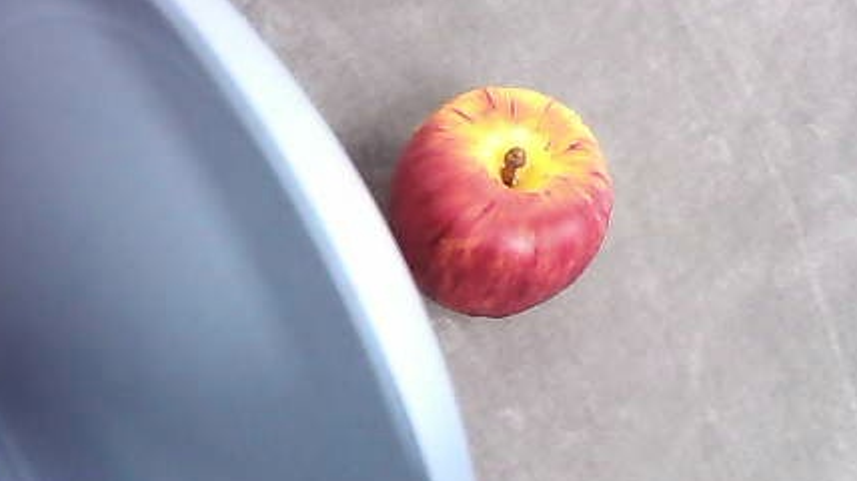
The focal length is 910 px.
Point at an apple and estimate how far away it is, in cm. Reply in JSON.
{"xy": [501, 199], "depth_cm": 29.1}
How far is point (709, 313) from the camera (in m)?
0.389
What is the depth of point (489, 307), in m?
0.312
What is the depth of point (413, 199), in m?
0.298
